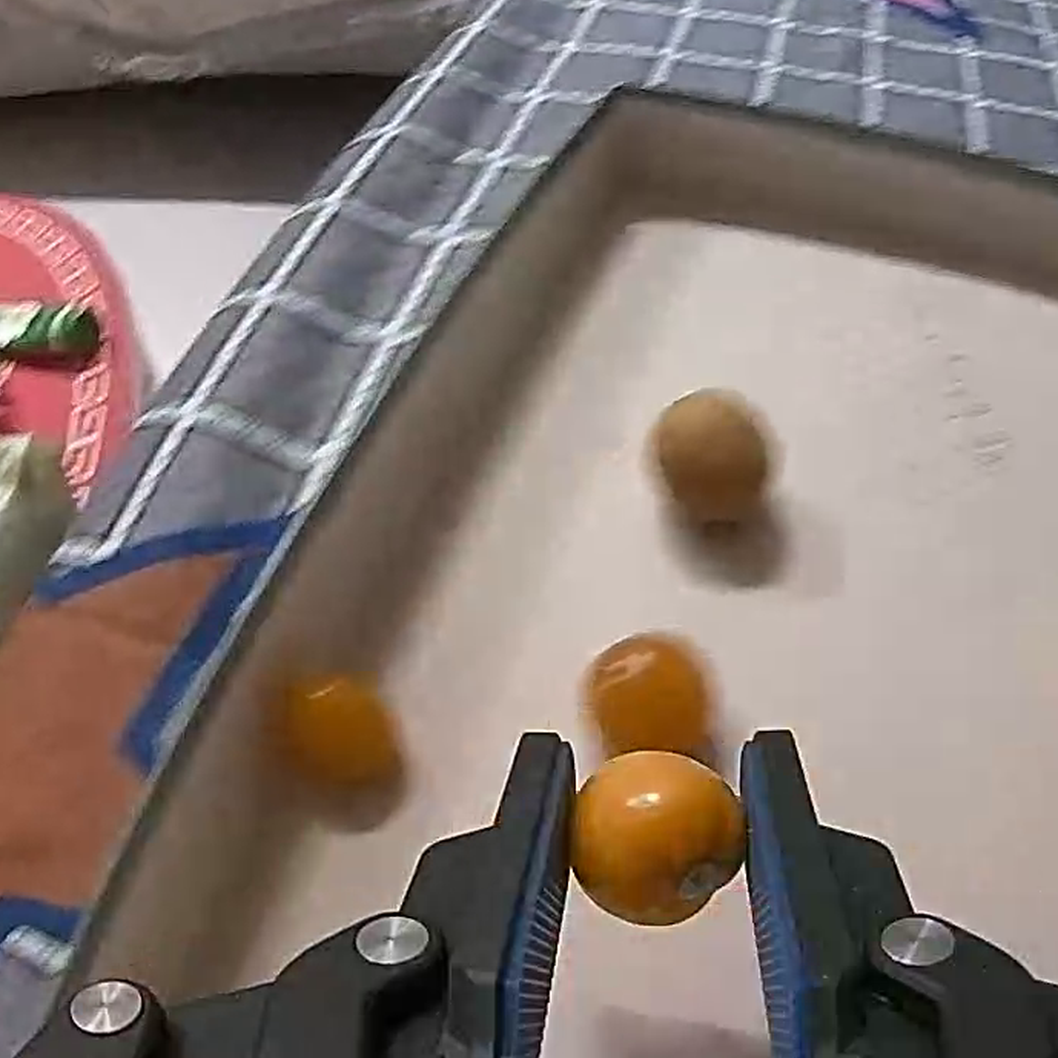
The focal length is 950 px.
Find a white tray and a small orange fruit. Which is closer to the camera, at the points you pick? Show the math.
White tray: at (968, 350), depth ≈ 23.5 cm
Small orange fruit: at (661, 828), depth ≈ 10.8 cm
Compare the depths: 10.8 < 23.5
Answer: small orange fruit
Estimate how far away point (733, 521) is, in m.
0.194
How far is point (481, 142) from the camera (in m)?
0.295
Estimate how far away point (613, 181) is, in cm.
26.2
